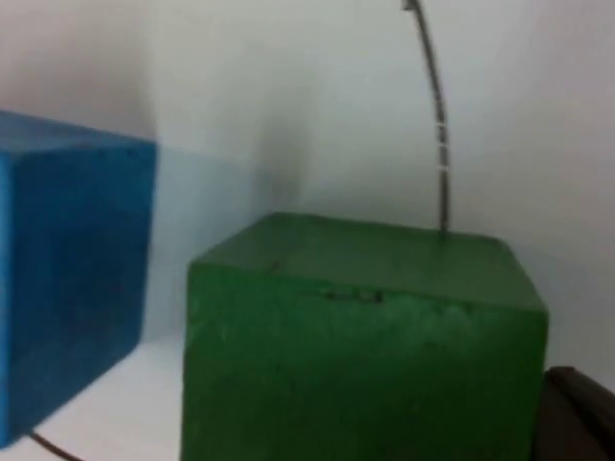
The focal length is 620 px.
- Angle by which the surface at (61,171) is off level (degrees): 83 deg
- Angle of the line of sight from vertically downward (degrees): 15 deg
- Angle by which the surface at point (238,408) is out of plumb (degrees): 87 deg
